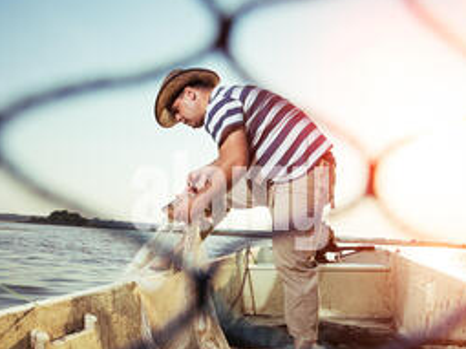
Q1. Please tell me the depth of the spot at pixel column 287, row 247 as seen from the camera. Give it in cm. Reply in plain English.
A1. The spot at pixel column 287, row 247 has a depth from the camera of 240.9 cm.

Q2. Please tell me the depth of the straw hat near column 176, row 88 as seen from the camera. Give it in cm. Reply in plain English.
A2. The straw hat near column 176, row 88 has a depth from the camera of 247.4 cm.

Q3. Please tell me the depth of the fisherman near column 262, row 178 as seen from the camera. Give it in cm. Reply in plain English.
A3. The fisherman near column 262, row 178 has a depth from the camera of 239.8 cm.

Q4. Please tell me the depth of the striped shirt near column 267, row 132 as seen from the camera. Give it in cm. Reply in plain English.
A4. The striped shirt near column 267, row 132 has a depth from the camera of 235.6 cm.

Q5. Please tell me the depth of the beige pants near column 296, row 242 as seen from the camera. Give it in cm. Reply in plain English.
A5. The beige pants near column 296, row 242 has a depth from the camera of 239.1 cm.

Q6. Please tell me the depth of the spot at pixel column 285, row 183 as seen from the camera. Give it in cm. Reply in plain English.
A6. The spot at pixel column 285, row 183 has a depth from the camera of 233.3 cm.

